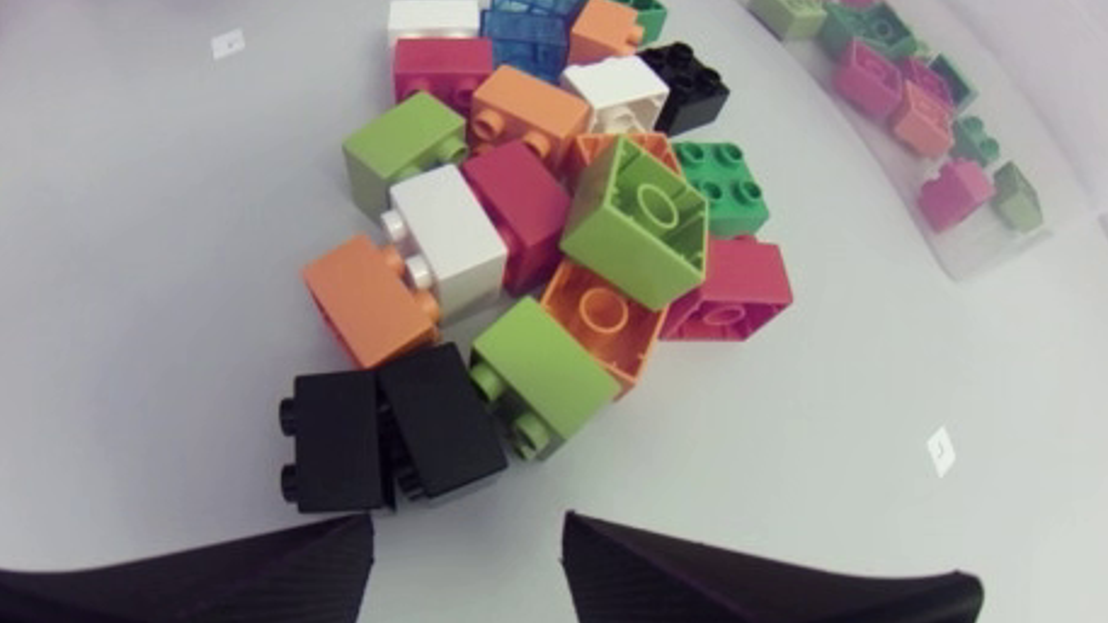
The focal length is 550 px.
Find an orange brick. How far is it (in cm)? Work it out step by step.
Position in the image: (381, 316)
Opposite edges: (331, 327), (404, 284)
Span in pixels = √((404 - 331)² + (327 - 284)²) = 85 px
True span ≈ 2.0 cm
Distance from the camera = focal length × true span / span in pixels = 550 × 2.0 / 85 = 12.9 cm
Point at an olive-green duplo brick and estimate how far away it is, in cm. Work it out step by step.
Position in the image: (537, 374)
Opposite edges: (488, 327), (578, 429)
Span in pixels = √((578 - 488)² + (429 - 327)²) = 136 px
True span ≈ 3.1 cm
Distance from the camera = focal length × true span / span in pixels = 550 × 3.1 / 136 = 12.5 cm
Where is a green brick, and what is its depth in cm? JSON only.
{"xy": [634, 238], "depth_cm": 11.9}
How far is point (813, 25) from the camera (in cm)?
19.1
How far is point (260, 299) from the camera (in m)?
0.161
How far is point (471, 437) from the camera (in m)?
0.120
